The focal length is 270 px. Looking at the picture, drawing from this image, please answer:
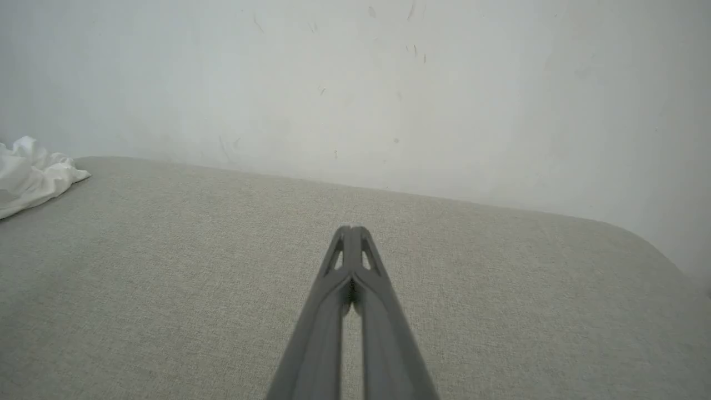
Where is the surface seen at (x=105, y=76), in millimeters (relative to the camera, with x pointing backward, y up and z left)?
(-571, 267, 540)

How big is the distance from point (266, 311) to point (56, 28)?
2.489 ft

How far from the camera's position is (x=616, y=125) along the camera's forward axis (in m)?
0.479

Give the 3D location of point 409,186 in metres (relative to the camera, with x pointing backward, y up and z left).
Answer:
(-0.610, 0.029, -0.123)

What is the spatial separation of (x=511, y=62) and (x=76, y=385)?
650 millimetres

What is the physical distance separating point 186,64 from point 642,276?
81.6cm

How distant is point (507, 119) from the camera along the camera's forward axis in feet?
1.646

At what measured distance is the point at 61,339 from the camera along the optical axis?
0.212 m

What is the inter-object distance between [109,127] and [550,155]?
0.988 meters

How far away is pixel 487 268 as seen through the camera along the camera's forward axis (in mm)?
315

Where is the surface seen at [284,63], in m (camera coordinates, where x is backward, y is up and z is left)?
(-0.505, 0.253, 0.129)

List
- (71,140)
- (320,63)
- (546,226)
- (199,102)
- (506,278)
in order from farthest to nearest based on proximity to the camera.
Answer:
(71,140) → (199,102) → (320,63) → (546,226) → (506,278)

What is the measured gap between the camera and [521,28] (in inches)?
16.60

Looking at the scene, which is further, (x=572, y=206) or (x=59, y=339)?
(x=572, y=206)

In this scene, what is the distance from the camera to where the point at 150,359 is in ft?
0.676

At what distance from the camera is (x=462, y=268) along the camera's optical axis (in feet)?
1.024

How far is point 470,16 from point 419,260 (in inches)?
15.39

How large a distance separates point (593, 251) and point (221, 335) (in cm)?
46.7

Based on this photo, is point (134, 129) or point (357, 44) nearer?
point (357, 44)

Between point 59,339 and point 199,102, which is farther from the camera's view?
point 199,102

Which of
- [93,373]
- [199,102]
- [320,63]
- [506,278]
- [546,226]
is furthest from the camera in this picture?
[199,102]

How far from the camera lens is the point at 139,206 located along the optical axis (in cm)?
36.3

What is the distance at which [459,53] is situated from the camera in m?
0.455
